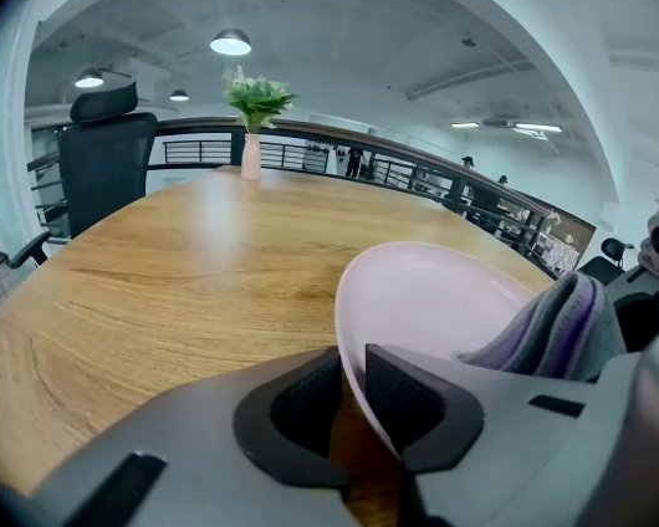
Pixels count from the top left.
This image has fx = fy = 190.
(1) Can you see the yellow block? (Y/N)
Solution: N
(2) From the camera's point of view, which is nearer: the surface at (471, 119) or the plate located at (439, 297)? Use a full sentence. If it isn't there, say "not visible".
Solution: When the surface at (471, 119) and the plate located at (439, 297) are compared by distance to the camera, the closer is the plate located at (439, 297).
